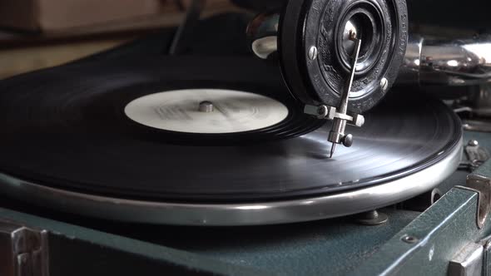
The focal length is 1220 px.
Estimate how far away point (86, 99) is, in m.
0.63
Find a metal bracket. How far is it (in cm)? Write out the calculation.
Location: (334, 114)
Endpoints: (305, 108), (364, 121)
Size in the image = √((364 - 305)² + (121 - 108)²) = 60 px
Physical size ≈ 2.7 cm
Depth = focal length × physical size / size in the image = 1220 × 2.7 / 60 = 54.9 cm
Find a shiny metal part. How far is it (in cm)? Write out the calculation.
Location: (344, 104)
Endpoints: (330, 157), (355, 34)
Size in the image = √((355 - 330)² + (157 - 34)²) = 126 px
Physical size ≈ 5.6 cm
Depth = focal length × physical size / size in the image = 1220 × 5.6 / 126 = 54.2 cm
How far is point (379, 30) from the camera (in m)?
0.56
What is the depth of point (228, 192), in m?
0.51
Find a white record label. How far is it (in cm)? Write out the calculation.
Location: (206, 110)
Endpoints: (125, 110), (286, 112)
Size in the image = √((286 - 125)² + (112 - 110)²) = 161 px
Physical size ≈ 8.3 cm
Depth = focal length × physical size / size in the image = 1220 × 8.3 / 161 = 62.9 cm
